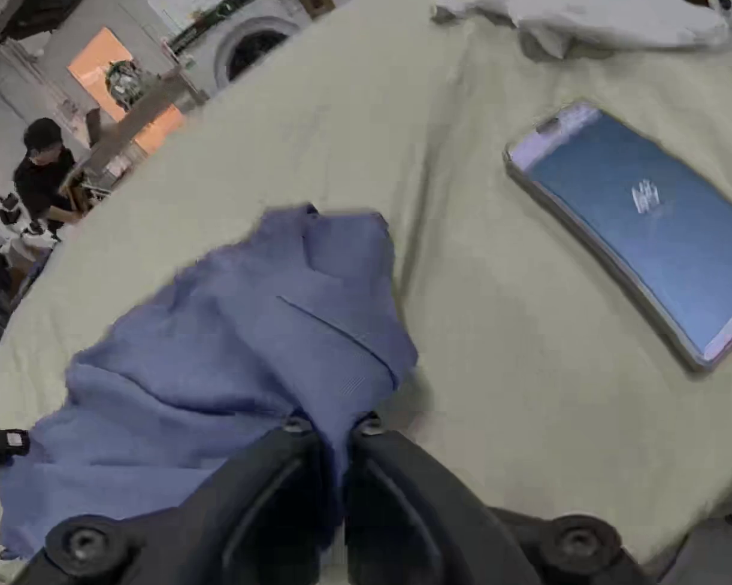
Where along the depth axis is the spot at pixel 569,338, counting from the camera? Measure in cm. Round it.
~13 centimeters

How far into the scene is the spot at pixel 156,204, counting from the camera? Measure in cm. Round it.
~47 centimeters

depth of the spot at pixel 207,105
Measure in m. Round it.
~0.80 meters

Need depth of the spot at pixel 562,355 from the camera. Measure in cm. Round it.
~12 centimeters

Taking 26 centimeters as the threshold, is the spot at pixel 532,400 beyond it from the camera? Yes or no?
No

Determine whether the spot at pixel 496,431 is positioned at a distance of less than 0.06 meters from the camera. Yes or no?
No

